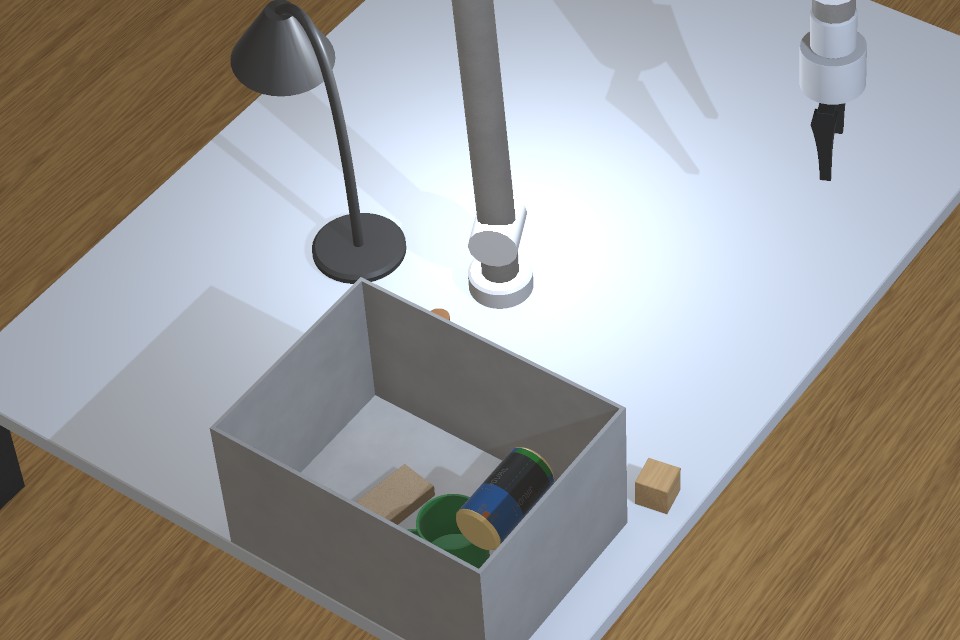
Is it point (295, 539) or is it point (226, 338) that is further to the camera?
point (226, 338)

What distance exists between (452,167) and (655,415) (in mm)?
551

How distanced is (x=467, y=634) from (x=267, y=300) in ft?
2.299

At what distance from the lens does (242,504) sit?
325.7 centimetres

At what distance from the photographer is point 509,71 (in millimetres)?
3924

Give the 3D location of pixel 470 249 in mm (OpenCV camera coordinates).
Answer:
(-13, -94, 3526)

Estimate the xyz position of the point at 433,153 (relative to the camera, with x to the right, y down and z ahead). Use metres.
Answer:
(-0.067, -0.240, 3.811)

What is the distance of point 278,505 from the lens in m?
3.201

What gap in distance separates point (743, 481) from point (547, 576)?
1281mm

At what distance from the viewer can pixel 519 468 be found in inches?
126.24

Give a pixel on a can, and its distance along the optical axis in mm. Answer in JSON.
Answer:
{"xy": [504, 498], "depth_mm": 3181}

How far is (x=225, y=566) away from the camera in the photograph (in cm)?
434.3

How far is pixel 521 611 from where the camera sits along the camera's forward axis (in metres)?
3.159

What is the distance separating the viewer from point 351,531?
3.131 m

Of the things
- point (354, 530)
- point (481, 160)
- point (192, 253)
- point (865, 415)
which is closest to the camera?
point (354, 530)

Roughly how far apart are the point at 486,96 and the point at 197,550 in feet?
4.315

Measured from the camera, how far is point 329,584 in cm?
325.3

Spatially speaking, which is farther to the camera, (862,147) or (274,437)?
(862,147)
